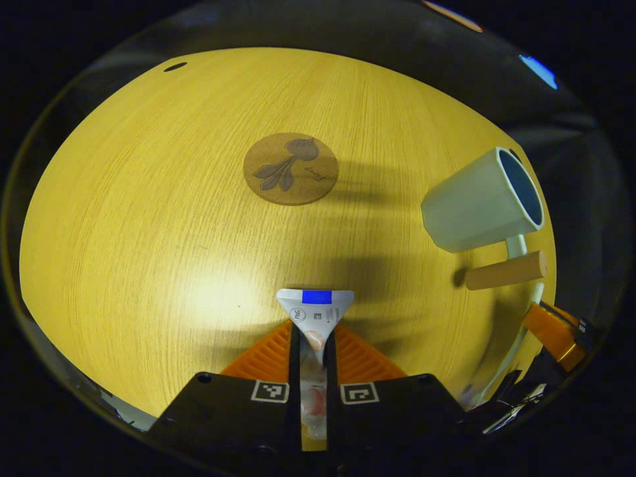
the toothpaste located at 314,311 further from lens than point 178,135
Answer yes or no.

no

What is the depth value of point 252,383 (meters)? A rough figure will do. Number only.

0.07

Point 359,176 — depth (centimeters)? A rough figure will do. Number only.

19

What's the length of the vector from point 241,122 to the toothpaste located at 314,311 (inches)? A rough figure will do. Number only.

8

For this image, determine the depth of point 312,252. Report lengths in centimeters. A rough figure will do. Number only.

16

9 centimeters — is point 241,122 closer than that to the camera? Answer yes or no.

no

